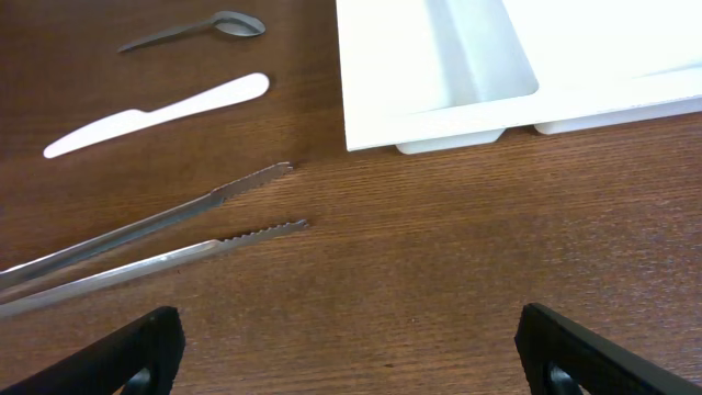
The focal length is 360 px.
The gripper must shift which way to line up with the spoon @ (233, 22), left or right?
My answer: left.
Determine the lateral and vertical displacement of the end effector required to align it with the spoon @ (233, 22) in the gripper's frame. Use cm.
It's 9.8 centimeters left and 7.4 centimeters up in the gripper's frame.
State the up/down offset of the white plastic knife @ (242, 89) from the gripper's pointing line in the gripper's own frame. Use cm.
Around 3.0 centimeters up, I think.
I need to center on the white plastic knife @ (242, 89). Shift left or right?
For the white plastic knife @ (242, 89), it's left.
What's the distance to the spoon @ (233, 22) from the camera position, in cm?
Close to 29.0 centimeters.
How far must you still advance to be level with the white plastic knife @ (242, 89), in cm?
19.3 centimeters along the approach axis.
